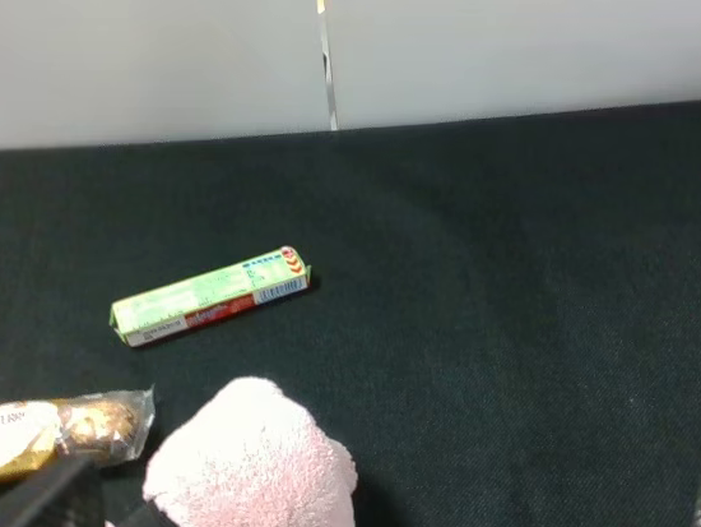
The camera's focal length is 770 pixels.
Which half of the photo could be discarded by mistake without losing the chocolate packet seen at (49,434), right or left?
A) right
B) left
=> A)
Hit the box seen at (208,297) sideways toward the farthest side edge of the frame. Which way is that, right or left?
A) right
B) left
=> A)
Would it be wrong to say the gripper is to the right of the chocolate packet seen at (49,434) in the wrist camera image?
A) yes
B) no
=> B)
With pixel x increasing to the right, is the box seen at (208,297)'s x-coordinate minus the image centre's x negative or positive?
A) negative
B) positive
=> A)
